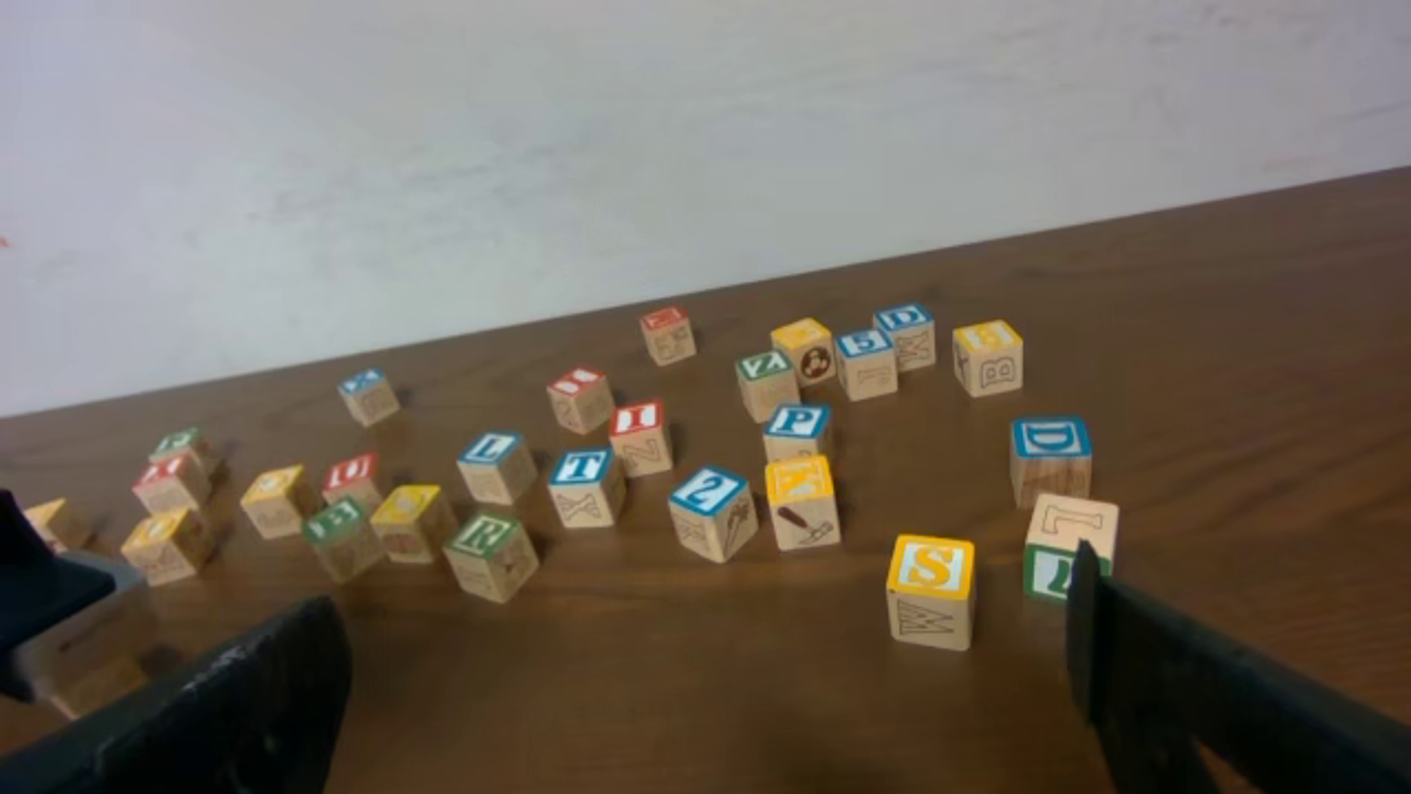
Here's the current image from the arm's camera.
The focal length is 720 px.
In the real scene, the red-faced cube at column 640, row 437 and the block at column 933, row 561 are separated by 0.180 metres, point to point.
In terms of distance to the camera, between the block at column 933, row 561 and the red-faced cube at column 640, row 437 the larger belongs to the red-faced cube.
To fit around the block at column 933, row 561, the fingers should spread 0.031 metres.
